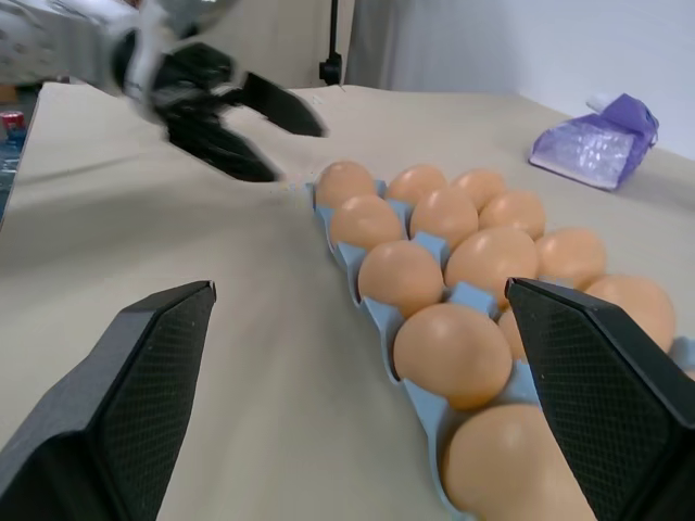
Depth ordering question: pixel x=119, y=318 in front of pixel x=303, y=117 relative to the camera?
yes

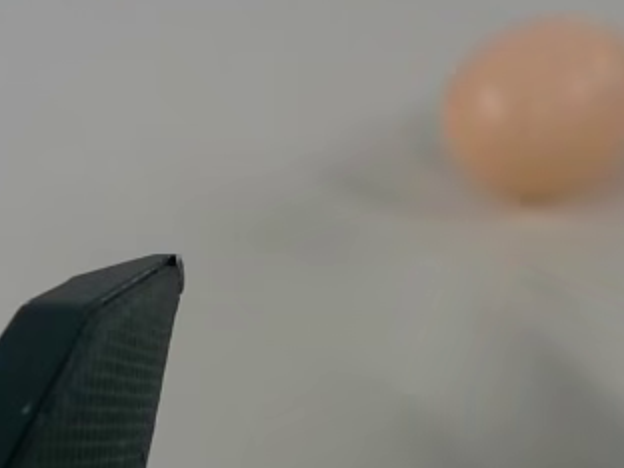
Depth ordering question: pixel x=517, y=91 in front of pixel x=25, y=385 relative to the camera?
no

